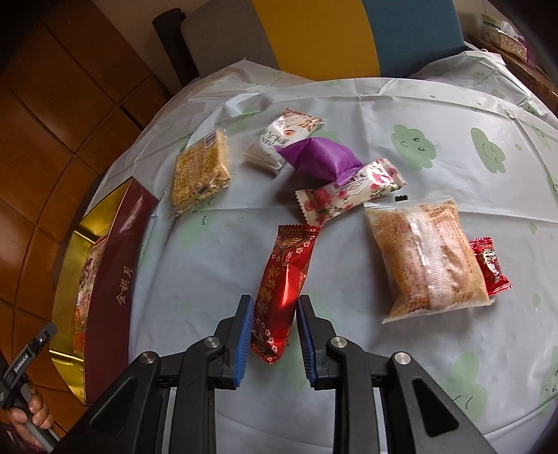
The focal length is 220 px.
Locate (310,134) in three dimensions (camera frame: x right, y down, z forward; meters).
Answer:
(0.038, -0.114, 0.202)

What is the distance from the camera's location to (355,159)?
0.152 m

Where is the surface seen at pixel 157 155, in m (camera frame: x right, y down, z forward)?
(-0.226, -0.170, 0.343)

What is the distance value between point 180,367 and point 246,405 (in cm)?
7.6

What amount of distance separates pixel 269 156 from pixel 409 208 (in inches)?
5.17

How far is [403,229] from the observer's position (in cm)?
11.3

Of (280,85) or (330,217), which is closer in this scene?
(330,217)

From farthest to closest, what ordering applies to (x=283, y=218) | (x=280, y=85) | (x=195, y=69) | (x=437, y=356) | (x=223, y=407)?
(x=195, y=69) > (x=280, y=85) > (x=283, y=218) > (x=223, y=407) > (x=437, y=356)

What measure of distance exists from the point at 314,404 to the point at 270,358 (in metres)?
0.042

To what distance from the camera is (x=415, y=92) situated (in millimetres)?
179

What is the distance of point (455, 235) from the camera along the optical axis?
0.315 feet

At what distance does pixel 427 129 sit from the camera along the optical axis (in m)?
0.154

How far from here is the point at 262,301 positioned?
0.391 ft

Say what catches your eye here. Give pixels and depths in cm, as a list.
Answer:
- red snack packet (284, 290): 11.4 cm

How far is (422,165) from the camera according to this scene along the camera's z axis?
141 millimetres

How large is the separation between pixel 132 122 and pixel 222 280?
50.29 inches

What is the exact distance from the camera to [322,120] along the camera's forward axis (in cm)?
20.1
